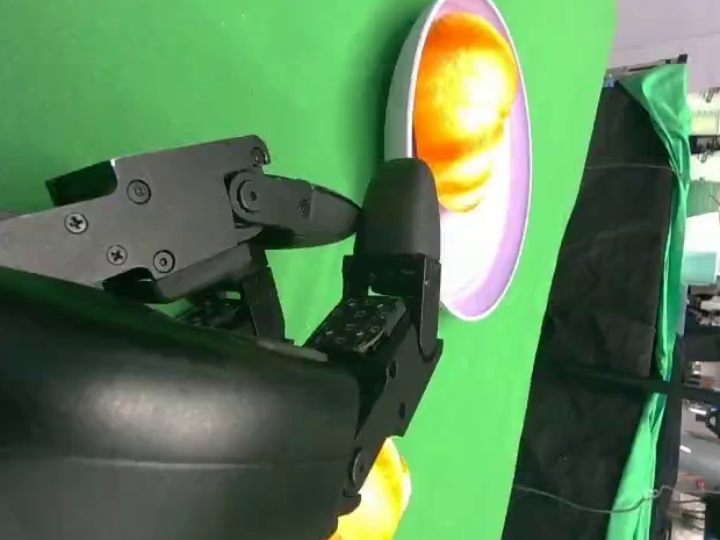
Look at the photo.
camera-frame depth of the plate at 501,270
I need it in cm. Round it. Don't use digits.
thirty-six centimetres
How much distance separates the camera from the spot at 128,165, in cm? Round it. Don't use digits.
nine centimetres
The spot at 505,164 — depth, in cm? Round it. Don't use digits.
thirty-eight centimetres
